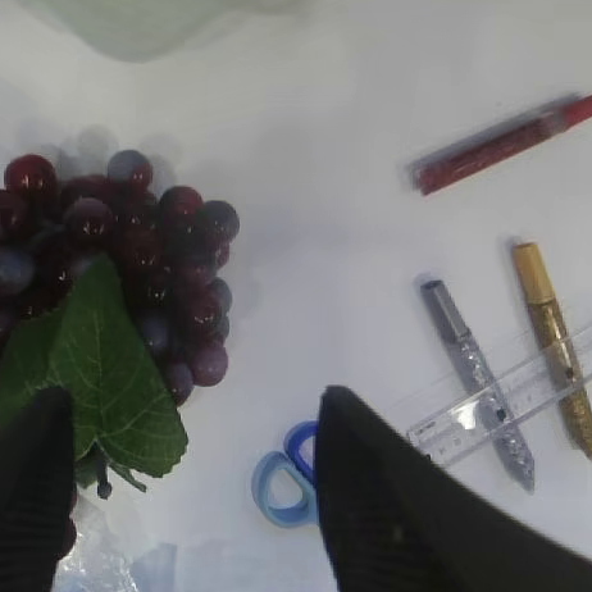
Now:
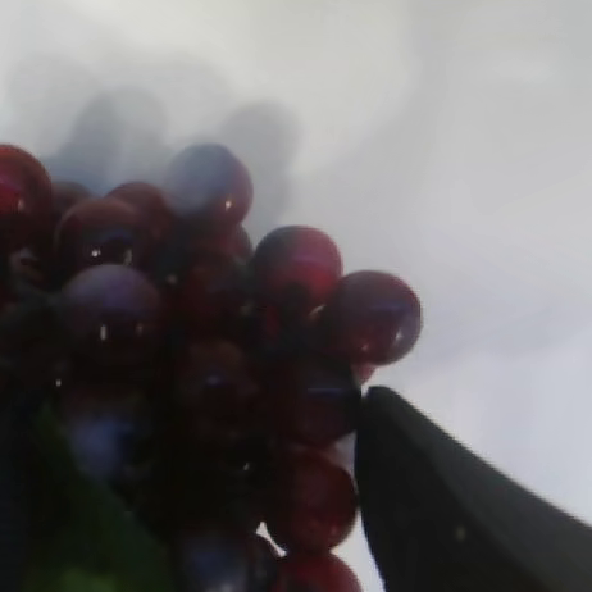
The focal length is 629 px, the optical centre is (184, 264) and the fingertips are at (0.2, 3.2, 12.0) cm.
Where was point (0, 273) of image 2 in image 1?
[34, 215]
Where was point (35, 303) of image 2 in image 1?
[50, 230]
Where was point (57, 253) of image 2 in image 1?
[58, 205]
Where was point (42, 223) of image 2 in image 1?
[51, 191]
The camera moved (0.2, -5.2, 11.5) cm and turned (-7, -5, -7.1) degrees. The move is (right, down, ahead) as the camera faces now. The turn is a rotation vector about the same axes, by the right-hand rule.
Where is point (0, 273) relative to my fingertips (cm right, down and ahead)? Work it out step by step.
Match in image 1: (34, 215)
Lens distortion: small
Corrected for the turn = (34, 215) rotated by (7, 5, 7.1) degrees = (101, 123)
Shift in y = 123 − 273 = -150 px
Pixels from centre = 123 − 264 = -141 px
Depth = (focal length × move down − pixels from centre × move ahead) ÷ shift = (629 × (-5.2) − (-141) × 11.5) ÷ (-150) = (-3270.8 − (-1621.5)) ÷ (-150) = -1649.3 ÷ (-150) = 11.0 cm
Right of the camera = (x − centre x) × depth ÷ focal length = (0 − 184) × 11.0 ÷ 629 = -3.2 cm
Down from the camera = (y − centre y) × depth ÷ focal length = (273 − 264) × 11.0 ÷ 629 = 0.2 cm
Offset = (right, down, depth) − fingertips = (-3.2, 0.2, 11.0) − (0.2, 3.2, 12.0) = (-3.4, -3.0, -1.0) cm
Would the fingertips close on that exact spot? no
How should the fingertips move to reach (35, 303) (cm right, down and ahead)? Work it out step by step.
Match in image 1: (50, 230)
Lens distortion: small
Corrected for the turn = (50, 230) rotated by (7, 5, 7.1) degrees = (115, 140)
Shift in y = 140 − 303 = -163 px
Pixels from centre = 140 − 264 = -124 px
Depth = (focal length × move down − pixels from centre × move ahead) ÷ shift = (629 × (-5.2) − (-124) × 11.5) ÷ (-163) = (-3270.8 − (-1426)) ÷ (-163) = -1844.8 ÷ (-163) = 11.3 cm
Right of the camera = (x − centre x) × depth ÷ focal length = (35 − 184) × 11.3 ÷ 629 = -2.7 cm
Down from the camera = (y − centre y) × depth ÷ focal length = (303 − 264) × 11.3 ÷ 629 = 0.7 cm
Offset = (right, down, depth) − fingertips = (-2.7, 0.7, 11.3) − (0.2, 3.2, 12.0) = (-2.9, -2.5, -0.7) cm
Would the fingertips close on that exact spot? no
